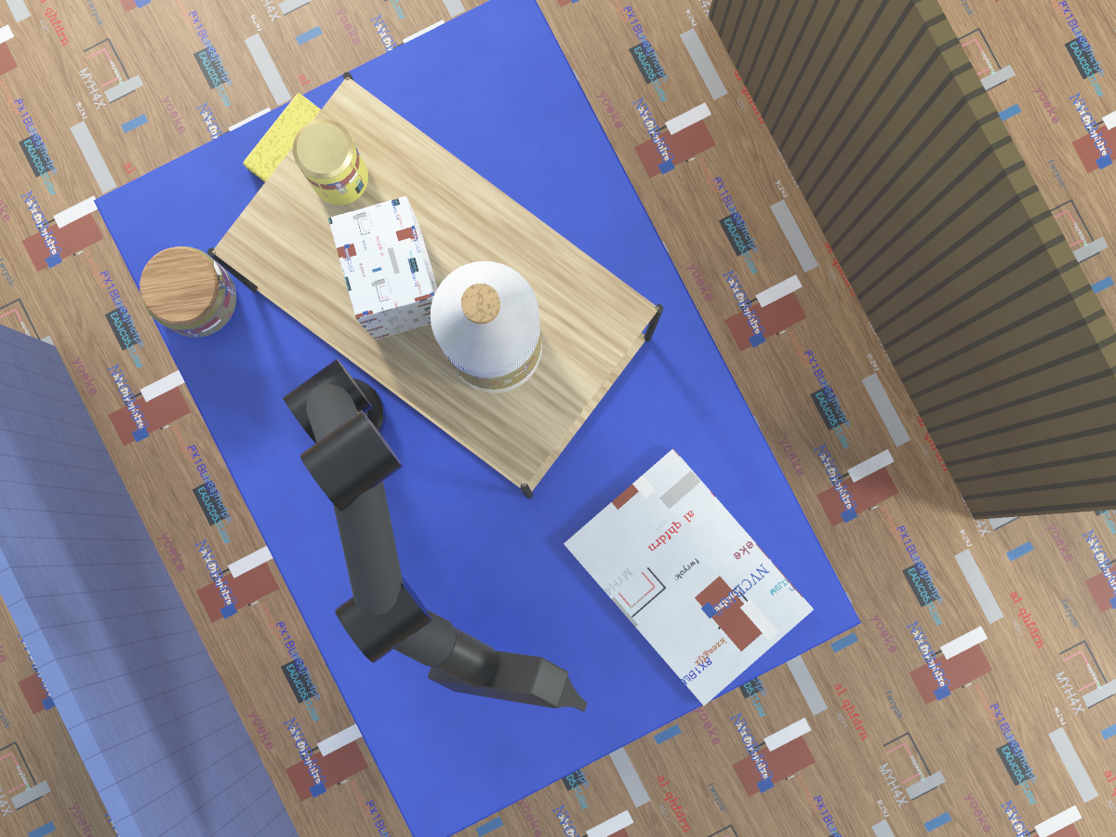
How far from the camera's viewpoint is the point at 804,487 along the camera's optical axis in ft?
8.549

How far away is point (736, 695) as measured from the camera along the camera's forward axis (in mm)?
2586

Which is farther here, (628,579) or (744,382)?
(744,382)

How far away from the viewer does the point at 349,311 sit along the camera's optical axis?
1765mm

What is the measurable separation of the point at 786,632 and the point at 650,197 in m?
0.852

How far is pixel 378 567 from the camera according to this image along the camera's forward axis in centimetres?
161.6

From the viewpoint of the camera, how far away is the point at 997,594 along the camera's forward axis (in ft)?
8.514

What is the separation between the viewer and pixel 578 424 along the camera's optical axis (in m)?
1.999

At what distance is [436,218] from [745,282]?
3.063ft

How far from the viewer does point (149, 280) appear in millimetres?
1915

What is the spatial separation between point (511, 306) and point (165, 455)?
1.238 metres

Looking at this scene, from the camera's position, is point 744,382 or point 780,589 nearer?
point 780,589

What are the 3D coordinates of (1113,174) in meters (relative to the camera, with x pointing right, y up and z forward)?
(0.774, 0.340, 2.635)

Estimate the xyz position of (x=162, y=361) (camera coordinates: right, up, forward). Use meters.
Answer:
(-0.548, 0.079, 2.620)

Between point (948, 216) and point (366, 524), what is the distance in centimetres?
76.6

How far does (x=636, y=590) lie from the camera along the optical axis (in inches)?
78.02

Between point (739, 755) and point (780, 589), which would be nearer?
point (780, 589)
